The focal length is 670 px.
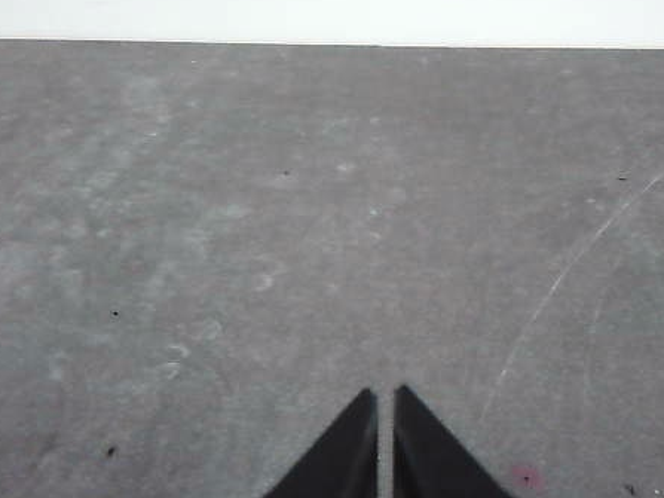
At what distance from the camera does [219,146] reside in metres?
0.49

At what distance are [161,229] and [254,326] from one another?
0.360ft

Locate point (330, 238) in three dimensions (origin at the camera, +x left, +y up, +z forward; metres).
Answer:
(0.001, 0.006, 0.386)

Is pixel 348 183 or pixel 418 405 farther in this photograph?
pixel 348 183

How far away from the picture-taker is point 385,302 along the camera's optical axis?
1.102 ft

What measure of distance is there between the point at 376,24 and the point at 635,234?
1.214 feet

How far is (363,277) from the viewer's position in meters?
0.35

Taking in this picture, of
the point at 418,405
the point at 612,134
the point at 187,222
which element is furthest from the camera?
the point at 612,134

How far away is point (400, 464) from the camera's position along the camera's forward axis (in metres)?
0.10

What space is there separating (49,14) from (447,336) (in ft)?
1.84

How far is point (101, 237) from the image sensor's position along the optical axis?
0.40 m

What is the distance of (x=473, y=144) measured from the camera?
1.582 feet

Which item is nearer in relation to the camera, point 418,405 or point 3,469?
point 418,405

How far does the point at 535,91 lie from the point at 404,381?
0.37m

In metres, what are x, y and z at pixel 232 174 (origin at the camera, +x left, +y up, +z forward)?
(0.067, 0.050, 0.456)

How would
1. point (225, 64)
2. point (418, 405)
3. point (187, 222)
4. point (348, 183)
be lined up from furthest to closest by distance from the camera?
1. point (225, 64)
2. point (348, 183)
3. point (187, 222)
4. point (418, 405)

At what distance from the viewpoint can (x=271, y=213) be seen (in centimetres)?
41.1

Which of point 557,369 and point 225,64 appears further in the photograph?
point 225,64

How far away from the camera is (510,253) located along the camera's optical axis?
1.201 ft

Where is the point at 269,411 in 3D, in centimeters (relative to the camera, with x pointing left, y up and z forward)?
(2.6, -6.7, 28.0)

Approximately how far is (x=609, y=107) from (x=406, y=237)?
258 millimetres

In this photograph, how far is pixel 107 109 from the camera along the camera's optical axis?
1.821 feet

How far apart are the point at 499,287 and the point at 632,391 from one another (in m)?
0.09
